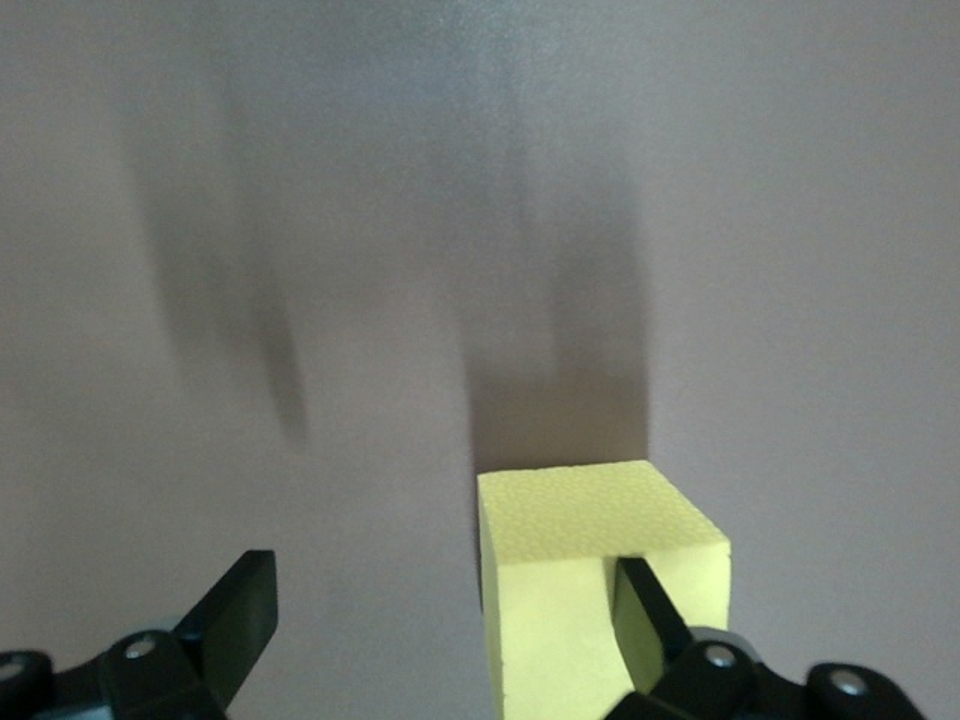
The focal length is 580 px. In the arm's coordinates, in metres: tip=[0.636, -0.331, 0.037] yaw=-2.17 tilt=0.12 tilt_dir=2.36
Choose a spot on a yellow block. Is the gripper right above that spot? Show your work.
Yellow block: pixel (558, 525)
Going straight down, the gripper lands at: (458, 516)
Gap right in the image ≈ 0.031 m
Gap up in the image ≈ 0.018 m
Image right, in the arm's axes = (cos(yaw), sin(yaw)) = (cos(-2.17), sin(-2.17)) = (-0.564, -0.826)
Image up, in the arm's axes = (-sin(yaw), cos(yaw)) = (0.826, -0.564)
Move = gap right × image right + gap up × image up = 0.031 × (-0.564, -0.826) + 0.018 × (0.826, -0.564) = (-0.003, -0.036) m
Target = tip + move = (0.636, -0.331) + (-0.003, -0.036) = (0.633, -0.367) m
Length of the move = √((-0.003)² + (-0.036)²) = 0.036 m
Lined up (within 0.02 m)? 0.036 ≥ 0.02, so no
